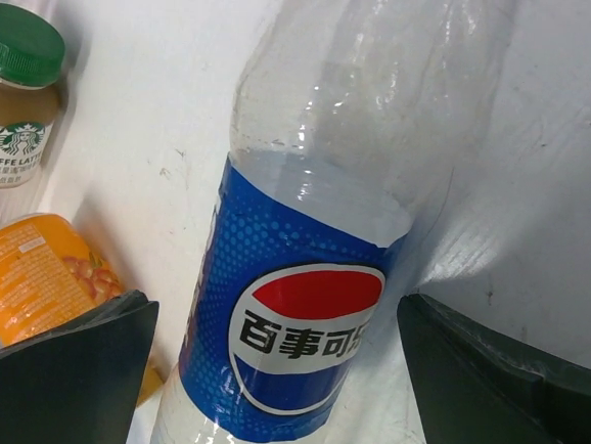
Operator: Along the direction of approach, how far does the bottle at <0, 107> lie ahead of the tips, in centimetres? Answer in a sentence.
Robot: Measured along the approach axis, the fingertips are short of the bottle at <0, 107> by 11.5 centimetres.
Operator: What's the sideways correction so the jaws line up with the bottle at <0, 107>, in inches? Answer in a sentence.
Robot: Centering the tool tip on the bottle at <0, 107> calls for a sideways translation of 5.6 inches left.
